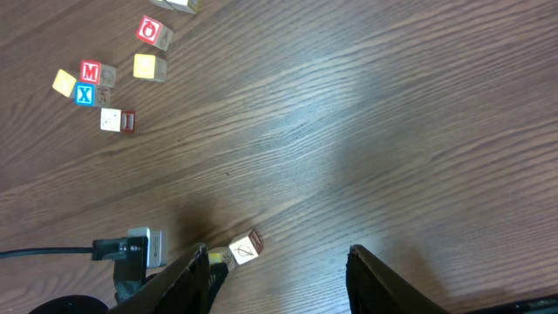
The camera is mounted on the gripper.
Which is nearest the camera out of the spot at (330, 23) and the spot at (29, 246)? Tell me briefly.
The closer one is the spot at (330, 23).
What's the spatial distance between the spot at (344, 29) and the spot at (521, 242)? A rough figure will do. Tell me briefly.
approx 33 cm
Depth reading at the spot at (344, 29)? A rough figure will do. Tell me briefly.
It's roughly 35 cm from the lens.
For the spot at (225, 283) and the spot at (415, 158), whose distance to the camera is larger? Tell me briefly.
The spot at (225, 283), by depth.
